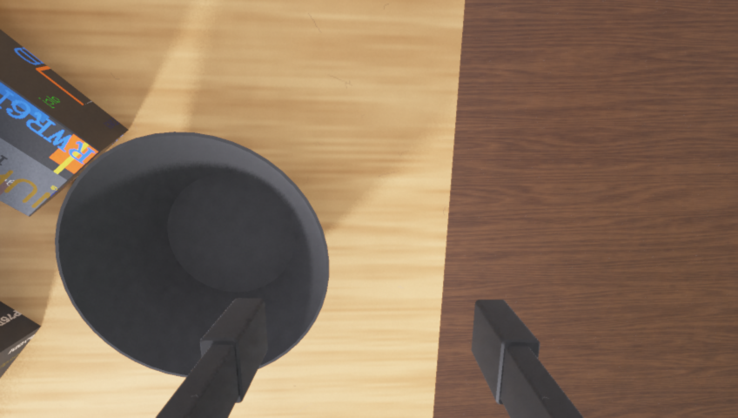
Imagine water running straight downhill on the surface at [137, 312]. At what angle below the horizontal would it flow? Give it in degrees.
65
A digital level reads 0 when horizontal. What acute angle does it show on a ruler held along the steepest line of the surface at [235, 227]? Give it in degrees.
0
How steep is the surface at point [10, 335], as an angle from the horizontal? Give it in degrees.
90
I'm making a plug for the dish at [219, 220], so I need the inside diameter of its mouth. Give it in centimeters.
10.4
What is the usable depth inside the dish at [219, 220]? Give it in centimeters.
4.0
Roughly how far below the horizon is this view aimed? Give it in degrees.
76
